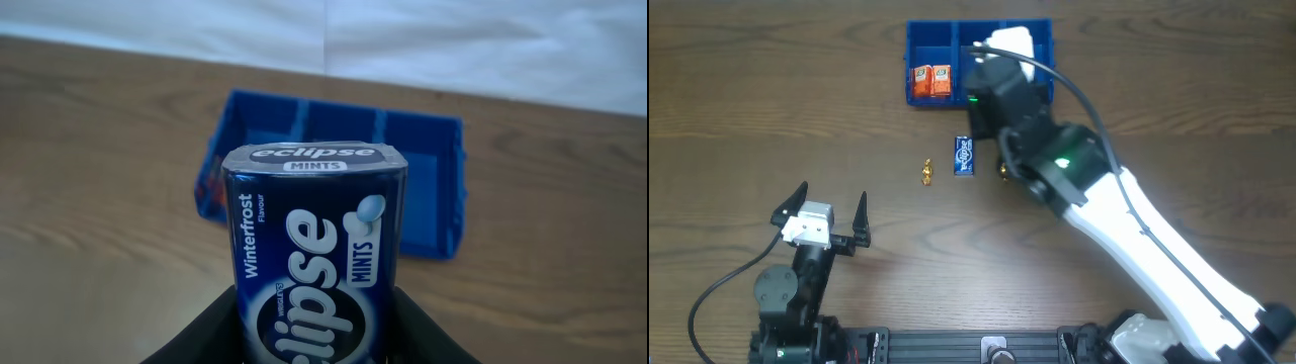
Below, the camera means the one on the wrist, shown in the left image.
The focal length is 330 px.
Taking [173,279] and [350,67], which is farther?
[350,67]

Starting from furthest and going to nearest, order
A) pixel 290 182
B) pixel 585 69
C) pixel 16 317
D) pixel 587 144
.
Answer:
pixel 587 144, pixel 585 69, pixel 16 317, pixel 290 182

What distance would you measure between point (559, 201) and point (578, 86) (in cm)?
17.1

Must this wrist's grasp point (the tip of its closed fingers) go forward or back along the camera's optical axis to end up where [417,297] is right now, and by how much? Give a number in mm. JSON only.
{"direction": "forward", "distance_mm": 289}

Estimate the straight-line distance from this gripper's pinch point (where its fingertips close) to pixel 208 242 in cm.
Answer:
35.7

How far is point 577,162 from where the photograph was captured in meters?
0.475

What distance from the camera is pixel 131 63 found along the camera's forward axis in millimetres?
579

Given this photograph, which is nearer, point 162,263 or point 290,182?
point 290,182

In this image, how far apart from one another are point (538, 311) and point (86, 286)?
537mm

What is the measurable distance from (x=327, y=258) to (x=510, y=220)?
442 millimetres

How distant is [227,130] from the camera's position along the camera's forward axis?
1.359 ft

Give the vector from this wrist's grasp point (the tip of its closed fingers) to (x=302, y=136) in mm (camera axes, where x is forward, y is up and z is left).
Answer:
(307, 91, 23)

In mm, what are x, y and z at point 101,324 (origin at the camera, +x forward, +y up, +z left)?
(377, -161, 253)

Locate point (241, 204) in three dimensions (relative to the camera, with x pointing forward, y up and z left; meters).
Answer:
(0.067, -0.004, 0.016)

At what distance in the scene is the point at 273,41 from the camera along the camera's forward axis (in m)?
0.500

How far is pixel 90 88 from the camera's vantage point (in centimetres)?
55.2

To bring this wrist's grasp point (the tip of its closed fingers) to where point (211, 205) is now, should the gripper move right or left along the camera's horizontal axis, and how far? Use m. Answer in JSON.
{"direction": "left", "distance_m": 0.132}

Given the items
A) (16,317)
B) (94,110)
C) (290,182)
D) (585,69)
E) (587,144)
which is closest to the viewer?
(290,182)

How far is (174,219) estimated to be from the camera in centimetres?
43.9

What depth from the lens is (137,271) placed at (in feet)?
1.332

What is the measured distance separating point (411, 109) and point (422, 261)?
24.3 centimetres

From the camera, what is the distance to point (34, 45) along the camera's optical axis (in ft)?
1.981

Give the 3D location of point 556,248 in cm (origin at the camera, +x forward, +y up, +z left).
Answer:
(41.5, -8.0, -29.7)

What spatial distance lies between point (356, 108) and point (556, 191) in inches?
11.86

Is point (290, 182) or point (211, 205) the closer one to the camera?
point (290, 182)

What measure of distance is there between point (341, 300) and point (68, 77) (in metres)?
0.693

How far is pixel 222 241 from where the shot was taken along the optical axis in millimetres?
424
